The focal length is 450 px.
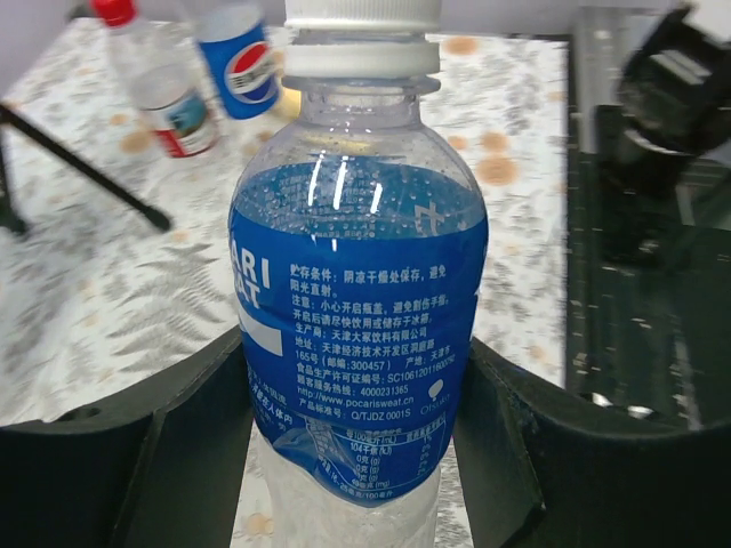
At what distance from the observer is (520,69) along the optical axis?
0.527 m

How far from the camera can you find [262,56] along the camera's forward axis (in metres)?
0.385

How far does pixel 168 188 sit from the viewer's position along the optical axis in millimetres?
471

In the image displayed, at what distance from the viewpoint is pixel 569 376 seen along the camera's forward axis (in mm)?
339

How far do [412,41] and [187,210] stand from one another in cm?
41.6

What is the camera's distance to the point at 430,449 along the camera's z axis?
0.363 ft

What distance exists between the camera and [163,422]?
0.245ft

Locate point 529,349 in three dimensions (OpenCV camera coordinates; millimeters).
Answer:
(135, 56, 348)

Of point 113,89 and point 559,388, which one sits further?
point 113,89

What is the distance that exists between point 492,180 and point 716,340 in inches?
8.91

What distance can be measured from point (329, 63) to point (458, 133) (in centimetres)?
43.2

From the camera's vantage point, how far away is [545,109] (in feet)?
1.605

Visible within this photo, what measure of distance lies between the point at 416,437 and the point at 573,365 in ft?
0.932

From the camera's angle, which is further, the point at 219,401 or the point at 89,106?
the point at 89,106

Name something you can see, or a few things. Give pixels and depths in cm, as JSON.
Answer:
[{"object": "held bottle", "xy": [356, 308], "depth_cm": 8.4}]

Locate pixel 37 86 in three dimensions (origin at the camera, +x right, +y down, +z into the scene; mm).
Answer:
(-427, -257, 591)

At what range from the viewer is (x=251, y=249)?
0.289 feet

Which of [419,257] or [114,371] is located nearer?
[419,257]
